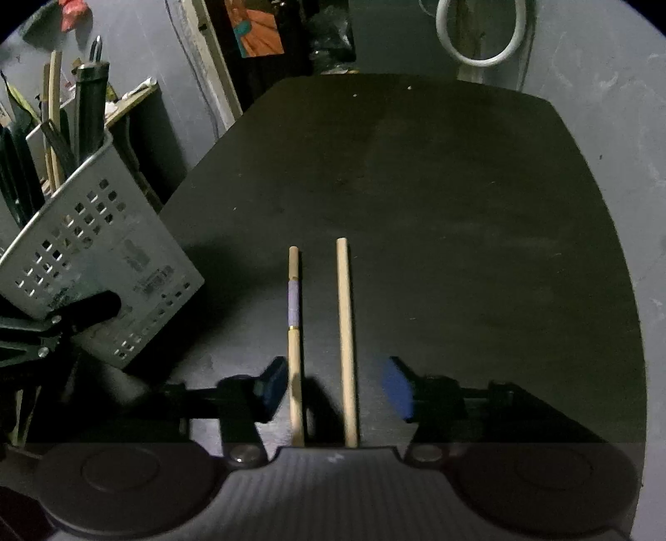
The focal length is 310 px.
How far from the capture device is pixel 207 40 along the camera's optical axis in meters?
0.62

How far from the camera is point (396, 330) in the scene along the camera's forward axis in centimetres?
19.6

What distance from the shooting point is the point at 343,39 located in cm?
124.7

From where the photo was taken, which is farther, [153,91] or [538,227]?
[153,91]

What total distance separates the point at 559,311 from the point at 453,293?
84 mm

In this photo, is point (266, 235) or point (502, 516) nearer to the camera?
point (502, 516)

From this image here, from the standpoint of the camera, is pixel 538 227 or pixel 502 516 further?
pixel 538 227

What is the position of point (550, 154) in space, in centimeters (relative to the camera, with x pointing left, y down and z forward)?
(-24.8, -15.9, 27.3)

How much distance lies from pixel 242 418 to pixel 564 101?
20.89 inches

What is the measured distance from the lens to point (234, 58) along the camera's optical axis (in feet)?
2.43

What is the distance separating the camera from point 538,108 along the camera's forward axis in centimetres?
33.5

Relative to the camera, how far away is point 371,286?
8.51 inches

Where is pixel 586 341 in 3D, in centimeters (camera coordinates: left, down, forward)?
(-17.7, 3.6, 16.5)

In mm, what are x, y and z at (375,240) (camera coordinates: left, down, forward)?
(-29, -39, 237)

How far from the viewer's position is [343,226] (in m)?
0.25

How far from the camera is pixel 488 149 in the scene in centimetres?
28.4

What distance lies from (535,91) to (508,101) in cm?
17.9

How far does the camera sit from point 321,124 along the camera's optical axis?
1.148ft

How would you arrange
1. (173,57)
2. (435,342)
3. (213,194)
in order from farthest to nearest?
(173,57) > (213,194) > (435,342)

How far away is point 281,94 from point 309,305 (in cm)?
40.6

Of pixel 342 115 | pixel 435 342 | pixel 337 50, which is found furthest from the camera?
pixel 337 50

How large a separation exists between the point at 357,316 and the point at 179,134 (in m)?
1.10

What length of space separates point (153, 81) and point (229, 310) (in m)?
1.02
